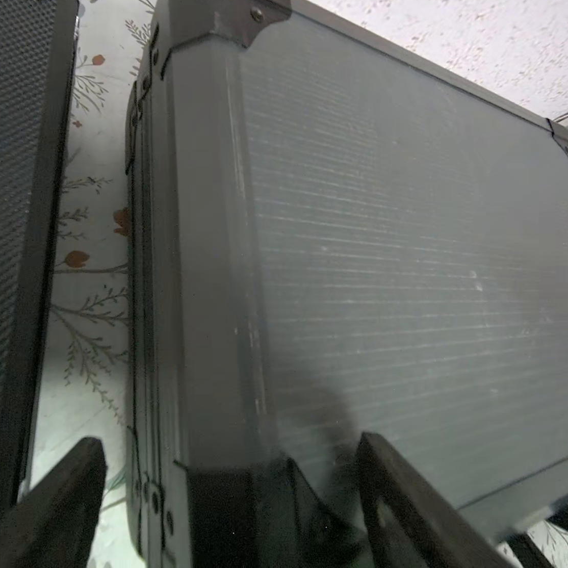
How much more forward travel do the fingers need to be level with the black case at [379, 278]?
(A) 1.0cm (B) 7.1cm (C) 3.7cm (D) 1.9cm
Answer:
C
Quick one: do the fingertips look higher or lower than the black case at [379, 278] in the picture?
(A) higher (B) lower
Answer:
B
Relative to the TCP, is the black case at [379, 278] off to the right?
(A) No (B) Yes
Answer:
B
